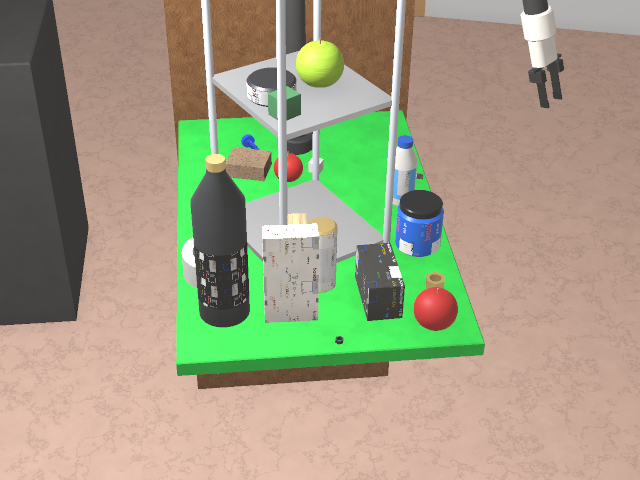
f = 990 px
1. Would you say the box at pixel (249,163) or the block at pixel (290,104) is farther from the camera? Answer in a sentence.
It's the box.
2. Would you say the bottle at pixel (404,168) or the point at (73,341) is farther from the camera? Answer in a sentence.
It's the point at (73,341).
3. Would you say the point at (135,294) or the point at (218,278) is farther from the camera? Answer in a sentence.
It's the point at (135,294).
